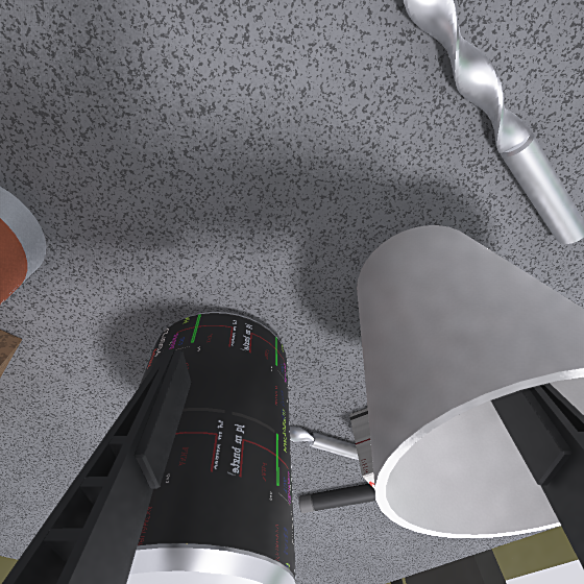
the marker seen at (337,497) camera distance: 0.290 m
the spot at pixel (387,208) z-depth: 0.154 m
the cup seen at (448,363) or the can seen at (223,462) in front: the cup
